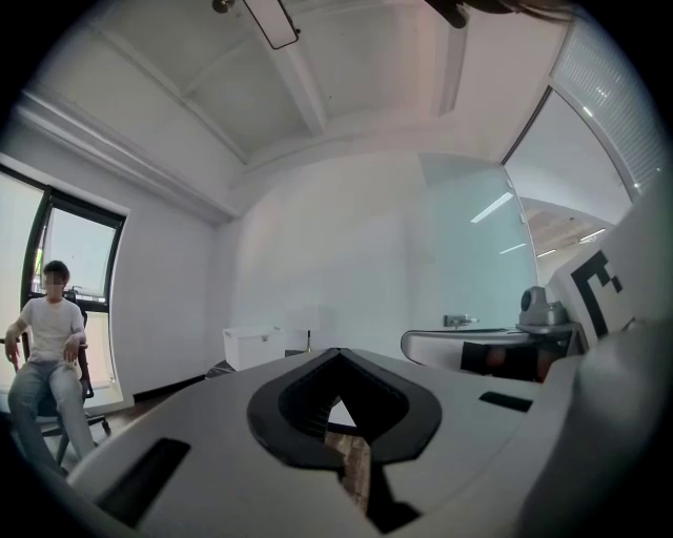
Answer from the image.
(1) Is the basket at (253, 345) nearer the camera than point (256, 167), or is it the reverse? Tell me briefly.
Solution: The basket at (253, 345), I think.
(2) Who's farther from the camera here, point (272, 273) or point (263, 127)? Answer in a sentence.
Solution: Point (263, 127) is deeper.
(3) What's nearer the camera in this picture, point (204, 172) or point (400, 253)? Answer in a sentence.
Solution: I'd say point (400, 253).
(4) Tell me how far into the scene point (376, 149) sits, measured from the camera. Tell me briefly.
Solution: Depth: 4.5 ft.
